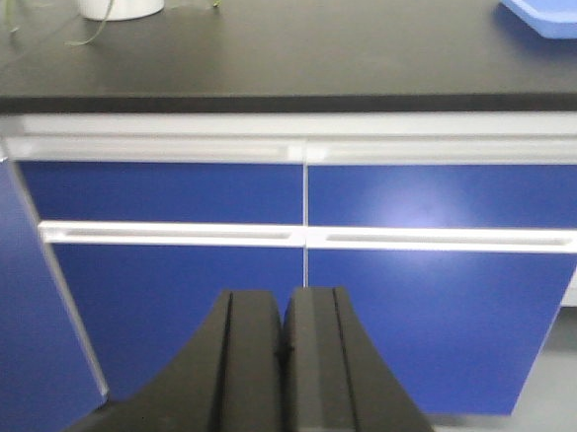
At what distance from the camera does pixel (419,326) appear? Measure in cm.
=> 79.4 cm
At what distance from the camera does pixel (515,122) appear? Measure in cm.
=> 55.3 cm
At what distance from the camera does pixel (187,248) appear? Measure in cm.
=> 71.2 cm
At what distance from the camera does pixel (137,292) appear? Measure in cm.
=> 77.6 cm
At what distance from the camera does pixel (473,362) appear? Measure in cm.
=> 84.2 cm
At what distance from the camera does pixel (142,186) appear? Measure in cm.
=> 65.1 cm
